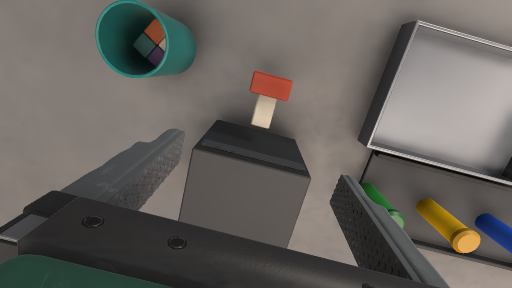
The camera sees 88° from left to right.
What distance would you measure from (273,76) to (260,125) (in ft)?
0.174

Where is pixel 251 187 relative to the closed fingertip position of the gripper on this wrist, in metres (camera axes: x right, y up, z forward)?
(-0.007, -0.023, 0.056)

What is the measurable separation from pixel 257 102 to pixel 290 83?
3.9 cm

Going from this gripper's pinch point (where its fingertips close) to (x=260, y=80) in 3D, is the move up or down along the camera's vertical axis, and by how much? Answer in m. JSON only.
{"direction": "up", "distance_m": 0.079}

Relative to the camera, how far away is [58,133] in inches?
14.50

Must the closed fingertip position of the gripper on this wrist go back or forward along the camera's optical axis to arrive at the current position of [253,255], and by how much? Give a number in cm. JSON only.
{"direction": "back", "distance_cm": 11.7}

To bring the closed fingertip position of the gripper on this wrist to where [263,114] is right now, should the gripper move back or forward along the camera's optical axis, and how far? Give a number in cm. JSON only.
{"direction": "forward", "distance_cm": 9.2}

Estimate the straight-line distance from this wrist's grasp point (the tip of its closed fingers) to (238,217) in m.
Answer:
0.086

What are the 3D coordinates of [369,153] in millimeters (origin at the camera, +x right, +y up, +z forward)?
(156, -13, 364)

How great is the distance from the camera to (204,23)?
323mm

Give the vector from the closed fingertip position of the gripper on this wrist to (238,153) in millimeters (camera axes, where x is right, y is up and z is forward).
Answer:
(-19, 8, 57)

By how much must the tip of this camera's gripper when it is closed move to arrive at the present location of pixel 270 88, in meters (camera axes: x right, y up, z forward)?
(0.012, 0.071, 0.074)

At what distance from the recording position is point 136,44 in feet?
0.951

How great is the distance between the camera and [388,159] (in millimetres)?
343

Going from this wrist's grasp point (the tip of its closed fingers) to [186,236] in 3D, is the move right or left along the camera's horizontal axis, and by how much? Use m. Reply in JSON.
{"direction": "left", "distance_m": 0.020}

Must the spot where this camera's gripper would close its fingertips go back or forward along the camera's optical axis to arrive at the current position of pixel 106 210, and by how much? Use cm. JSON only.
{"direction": "back", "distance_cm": 11.6}

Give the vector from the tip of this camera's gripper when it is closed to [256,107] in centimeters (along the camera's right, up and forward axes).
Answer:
(-0.2, 5.5, 9.0)

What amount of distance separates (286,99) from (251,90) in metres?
0.036

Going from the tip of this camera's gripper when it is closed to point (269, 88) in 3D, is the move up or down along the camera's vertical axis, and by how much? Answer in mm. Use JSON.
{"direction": "up", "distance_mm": 71}

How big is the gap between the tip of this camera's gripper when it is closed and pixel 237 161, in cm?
5.3
